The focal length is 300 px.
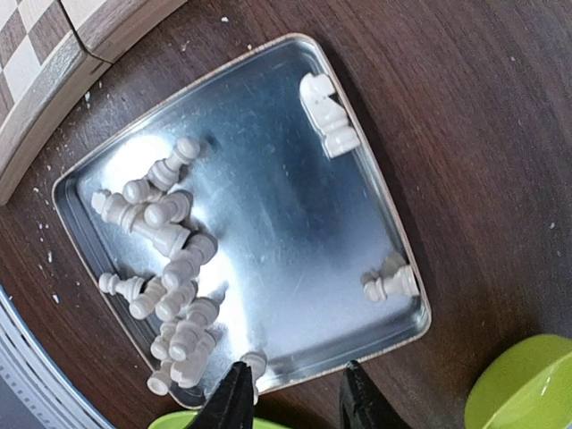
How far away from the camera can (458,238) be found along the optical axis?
0.490ft

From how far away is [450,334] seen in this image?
0.16 m

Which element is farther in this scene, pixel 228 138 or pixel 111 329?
pixel 111 329

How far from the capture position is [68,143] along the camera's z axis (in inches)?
5.80

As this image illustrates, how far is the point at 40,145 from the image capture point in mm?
144

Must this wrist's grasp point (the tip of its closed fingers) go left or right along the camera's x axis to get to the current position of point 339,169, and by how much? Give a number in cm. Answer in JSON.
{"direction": "right", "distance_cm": 2.2}

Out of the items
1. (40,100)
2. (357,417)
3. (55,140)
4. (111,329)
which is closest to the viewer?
(357,417)

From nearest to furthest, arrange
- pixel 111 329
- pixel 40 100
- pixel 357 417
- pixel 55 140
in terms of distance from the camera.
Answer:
pixel 357 417 → pixel 40 100 → pixel 55 140 → pixel 111 329

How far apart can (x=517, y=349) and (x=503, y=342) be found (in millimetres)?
19

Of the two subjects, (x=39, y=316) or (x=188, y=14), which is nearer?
(x=188, y=14)

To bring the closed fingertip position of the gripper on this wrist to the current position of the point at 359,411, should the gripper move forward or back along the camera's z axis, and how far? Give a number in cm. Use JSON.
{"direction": "back", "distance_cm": 2.9}

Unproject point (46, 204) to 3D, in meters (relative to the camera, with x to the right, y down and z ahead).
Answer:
(-0.161, -0.005, 0.156)

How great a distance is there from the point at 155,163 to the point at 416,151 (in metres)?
0.13

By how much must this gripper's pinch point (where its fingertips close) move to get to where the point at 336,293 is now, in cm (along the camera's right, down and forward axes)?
(2.3, -1.1, 6.6)

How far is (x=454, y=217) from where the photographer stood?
147mm

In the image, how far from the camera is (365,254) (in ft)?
0.50

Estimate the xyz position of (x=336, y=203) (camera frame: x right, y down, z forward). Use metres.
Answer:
(0.023, -0.004, 0.148)

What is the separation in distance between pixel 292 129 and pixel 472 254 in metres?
0.12

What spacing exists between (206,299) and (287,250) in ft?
0.18

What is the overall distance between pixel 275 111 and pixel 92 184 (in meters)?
0.11

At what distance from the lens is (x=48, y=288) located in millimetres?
169

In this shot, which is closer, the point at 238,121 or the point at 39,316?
the point at 238,121

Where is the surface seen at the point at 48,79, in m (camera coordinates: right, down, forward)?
(-0.129, -0.070, 0.115)

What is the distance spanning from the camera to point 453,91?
0.439 ft

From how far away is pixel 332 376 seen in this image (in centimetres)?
17.0

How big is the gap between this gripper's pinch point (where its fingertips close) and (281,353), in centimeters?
8.1

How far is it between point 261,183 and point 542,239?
178 mm
